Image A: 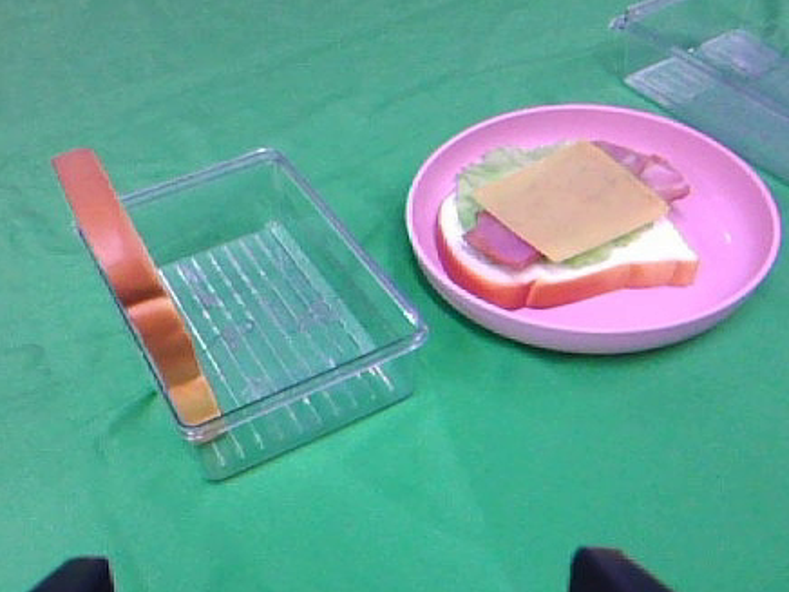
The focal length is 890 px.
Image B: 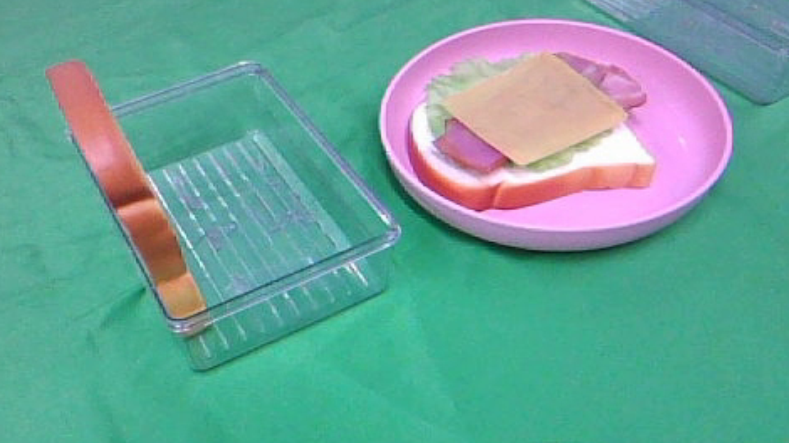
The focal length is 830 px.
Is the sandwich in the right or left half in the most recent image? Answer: Right.
